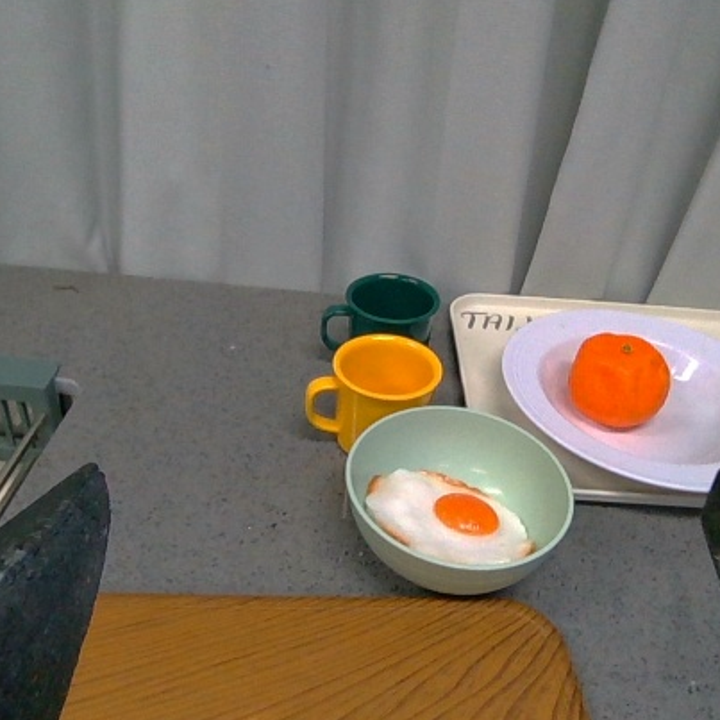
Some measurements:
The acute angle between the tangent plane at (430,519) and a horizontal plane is 3°.
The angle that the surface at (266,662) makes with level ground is 1°.
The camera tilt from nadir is 57°.
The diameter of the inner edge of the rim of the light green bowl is 5.0 inches.
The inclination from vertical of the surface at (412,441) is 24°.
